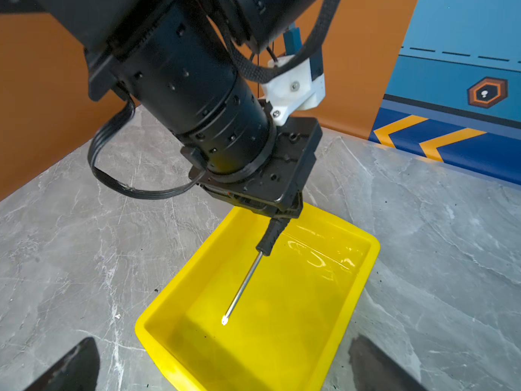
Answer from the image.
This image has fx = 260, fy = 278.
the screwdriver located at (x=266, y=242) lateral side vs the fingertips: right
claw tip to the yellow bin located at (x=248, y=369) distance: 24.1 centimetres
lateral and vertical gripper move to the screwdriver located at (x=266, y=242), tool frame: 4.4 centimetres right, then 5.7 centimetres down
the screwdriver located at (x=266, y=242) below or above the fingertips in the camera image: above
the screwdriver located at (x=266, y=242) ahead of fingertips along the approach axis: 14.5 centimetres
